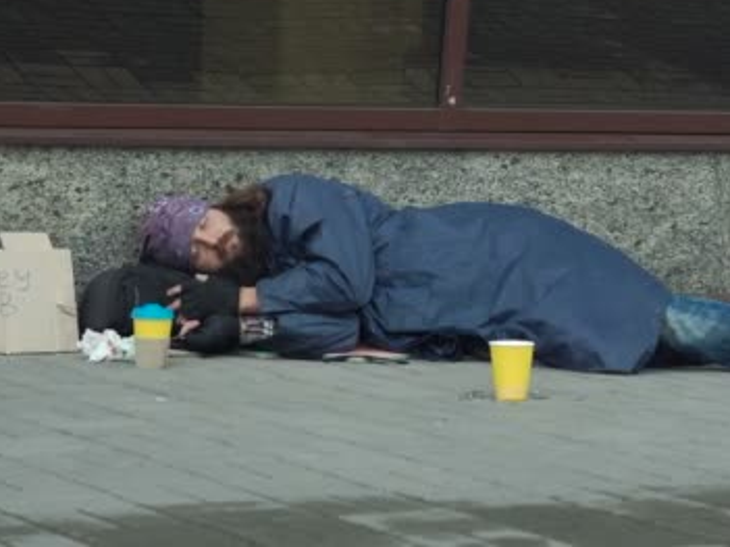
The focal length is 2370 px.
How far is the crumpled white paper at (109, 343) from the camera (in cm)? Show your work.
Edge pixels: (77, 345), (134, 345)
Actual size ≈ 19.3 cm
Size in pixels = 134 − 77 = 57 px
Distance from the camera = focal length × actual size / size in pixels = 2370 × 19.3 / 57 = 802.5 cm
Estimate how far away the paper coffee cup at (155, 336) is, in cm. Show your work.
Edge pixels: (152, 302), (152, 368)
Actual size ≈ 21.7 cm
Size in pixels = 368 − 302 = 66 px
Distance from the camera = focal length × actual size / size in pixels = 2370 × 21.7 / 66 = 779.2 cm
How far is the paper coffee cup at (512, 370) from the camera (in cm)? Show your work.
Edge pixels: (512, 339), (512, 401)
Actual size ≈ 19.3 cm
Size in pixels = 401 − 339 = 62 px
Distance from the camera = focal length × actual size / size in pixels = 2370 × 19.3 / 62 = 737.8 cm
